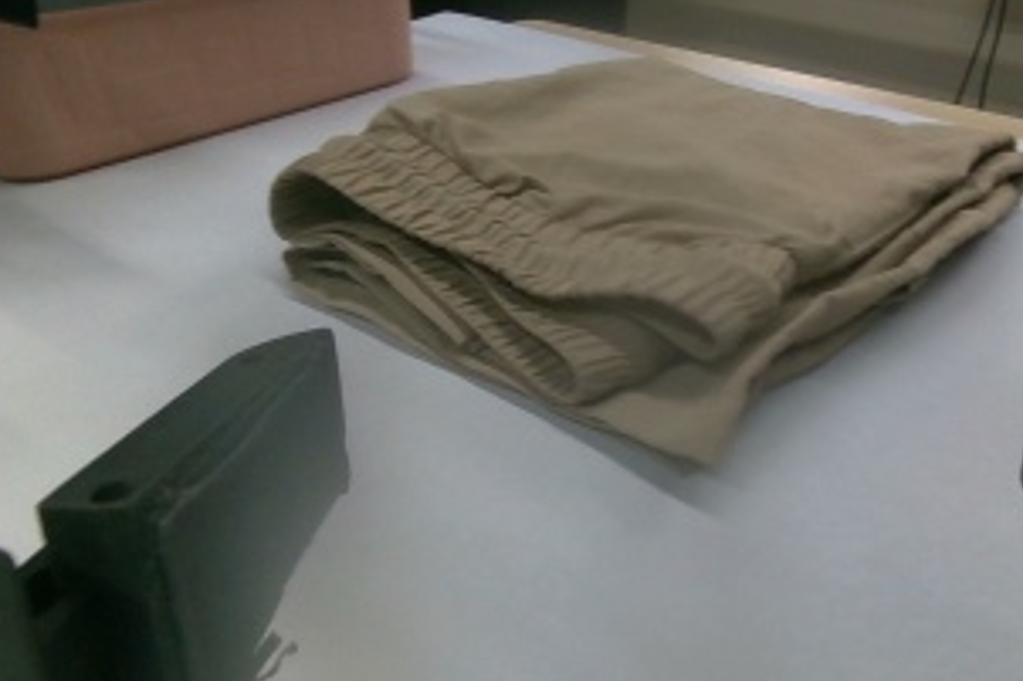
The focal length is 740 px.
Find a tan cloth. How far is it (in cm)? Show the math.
Pixel: (628, 232)
Edges: (282, 175), (879, 304)
Size in pixels = √((879 - 282)² + (304 - 175)²) = 611 px
Real size ≈ 21.1 cm
Distance from the camera = focal length · real size / size in pixels = 740 · 21.1 / 611 = 25.6 cm
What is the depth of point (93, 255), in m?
0.300
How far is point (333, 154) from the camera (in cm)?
26.5
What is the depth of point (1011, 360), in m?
0.244
